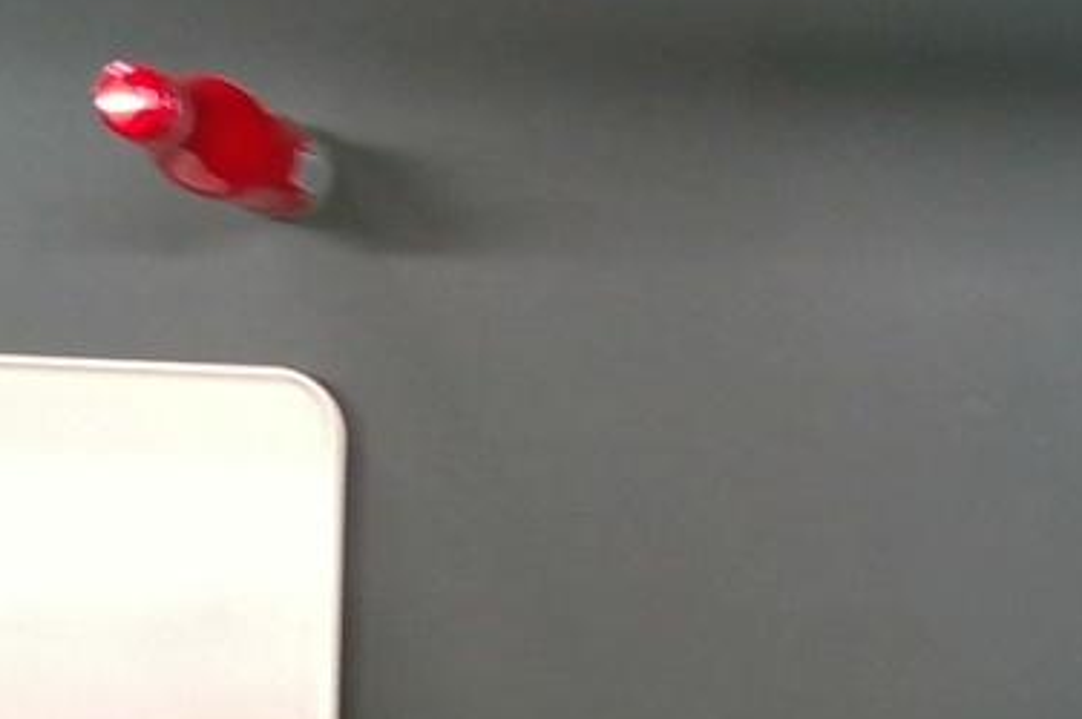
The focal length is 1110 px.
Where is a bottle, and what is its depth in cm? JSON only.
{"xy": [217, 139], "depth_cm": 45.9}
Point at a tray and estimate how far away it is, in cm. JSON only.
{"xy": [4, 593], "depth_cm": 60.6}
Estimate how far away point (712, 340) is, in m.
0.589
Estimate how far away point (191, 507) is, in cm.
60.1
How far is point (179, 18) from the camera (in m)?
0.587
